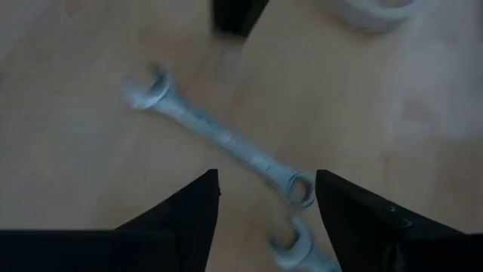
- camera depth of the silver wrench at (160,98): 16 cm
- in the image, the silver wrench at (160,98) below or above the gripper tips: above
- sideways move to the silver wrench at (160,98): left by 6 cm
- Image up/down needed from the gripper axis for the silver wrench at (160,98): up
